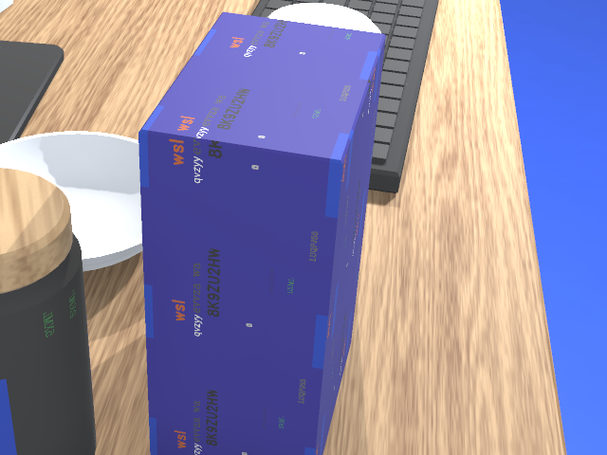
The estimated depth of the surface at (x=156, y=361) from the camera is 36.3 cm.
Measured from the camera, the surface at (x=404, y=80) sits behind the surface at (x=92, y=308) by 17.9 cm.
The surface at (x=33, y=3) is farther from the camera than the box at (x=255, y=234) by 44.0 cm.
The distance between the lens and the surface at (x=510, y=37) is 270.7 cm.
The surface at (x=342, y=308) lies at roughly 39.0 cm from the camera.
